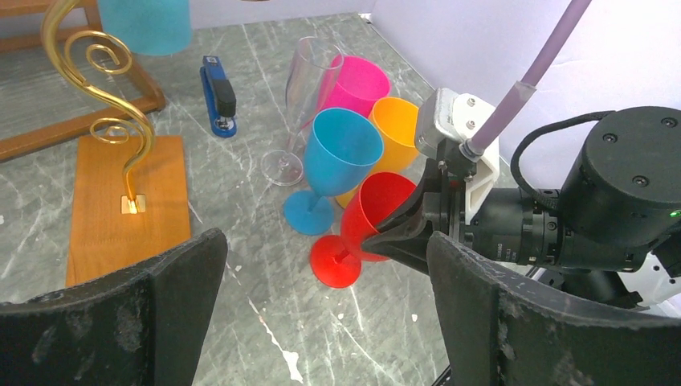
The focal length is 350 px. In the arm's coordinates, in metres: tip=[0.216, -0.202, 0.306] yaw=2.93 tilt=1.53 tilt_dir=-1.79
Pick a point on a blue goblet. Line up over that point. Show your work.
Blue goblet: pixel (334, 170)
Going straight down, the gripper lands at: (243, 365)
Gap right in the picture ≈ 0.048 m
Gap up in the picture ≈ 0.167 m
Picture right, in the arm's axes = (cos(yaw), sin(yaw)) = (cos(2.93), sin(2.93)) = (-0.978, 0.210)
Picture up, in the arm's axes = (-sin(yaw), cos(yaw)) = (-0.210, -0.978)
Move = gap right * picture right + gap up * picture up = 0.048 * (-0.978, 0.210) + 0.167 * (-0.210, -0.978) = (-0.082, -0.153) m
New position = tip + move = (0.216, -0.202) + (-0.082, -0.153) = (0.134, -0.355) m
Distance to move = sqrt((-0.082)^2 + (-0.153)^2) = 0.174 m
Already lined up (within 0.02 m)? 0.174 >= 0.02, so no
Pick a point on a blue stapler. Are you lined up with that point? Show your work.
Blue stapler: pixel (218, 92)
Going straight down, the gripper lands at: (243, 365)
Gap right in the picture ≈ -0.103 m
Gap up in the picture ≈ 0.337 m
Picture right, in the arm's axes = (cos(yaw), sin(yaw)) = (cos(2.93), sin(2.93)) = (-0.978, 0.210)
Picture up, in the arm's axes = (-sin(yaw), cos(yaw)) = (-0.210, -0.978)
Move = gap right * picture right + gap up * picture up = -0.103 * (-0.978, 0.210) + 0.337 * (-0.210, -0.978) = (0.030, -0.351) m
New position = tip + move = (0.216, -0.202) + (0.030, -0.351) = (0.246, -0.553) m
Distance to move = sqrt(0.030^2 + (-0.351)^2) = 0.352 m
Lined up (within 0.02 m)? 0.352 >= 0.02, so no
